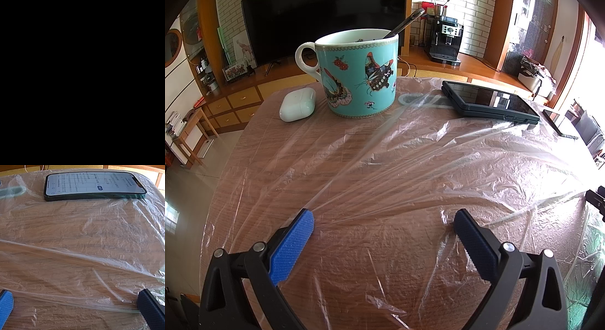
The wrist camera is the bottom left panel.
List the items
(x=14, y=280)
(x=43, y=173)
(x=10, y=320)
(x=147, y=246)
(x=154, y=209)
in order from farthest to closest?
(x=43, y=173), (x=154, y=209), (x=147, y=246), (x=14, y=280), (x=10, y=320)

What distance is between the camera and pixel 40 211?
0.548ft

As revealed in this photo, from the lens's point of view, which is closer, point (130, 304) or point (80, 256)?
point (130, 304)

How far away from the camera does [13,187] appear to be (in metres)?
0.200

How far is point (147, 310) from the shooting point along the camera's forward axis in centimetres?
8.9

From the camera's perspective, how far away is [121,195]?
186 millimetres

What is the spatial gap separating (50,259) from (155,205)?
0.156 m

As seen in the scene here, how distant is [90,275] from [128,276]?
0.107ft

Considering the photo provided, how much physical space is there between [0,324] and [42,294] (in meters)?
0.042

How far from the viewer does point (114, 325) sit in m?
0.098

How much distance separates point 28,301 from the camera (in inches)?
4.19

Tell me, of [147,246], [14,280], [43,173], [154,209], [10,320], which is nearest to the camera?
[10,320]

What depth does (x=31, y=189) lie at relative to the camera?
7.75 inches

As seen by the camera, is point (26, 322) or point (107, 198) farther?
point (107, 198)

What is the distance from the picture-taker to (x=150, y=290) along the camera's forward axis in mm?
115

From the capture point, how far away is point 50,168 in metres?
0.960

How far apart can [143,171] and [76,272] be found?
3.845ft

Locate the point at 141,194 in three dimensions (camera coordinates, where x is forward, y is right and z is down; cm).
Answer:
(18.9, 8.2, -7.4)

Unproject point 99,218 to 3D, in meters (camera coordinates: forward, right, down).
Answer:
(0.163, 0.019, -0.032)

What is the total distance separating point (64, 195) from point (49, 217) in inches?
1.56

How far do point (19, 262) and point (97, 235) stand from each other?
0.258 feet

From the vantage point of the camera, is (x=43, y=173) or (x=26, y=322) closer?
(x=26, y=322)

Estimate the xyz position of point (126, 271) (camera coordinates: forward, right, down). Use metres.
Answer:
(0.125, 0.038, 0.021)
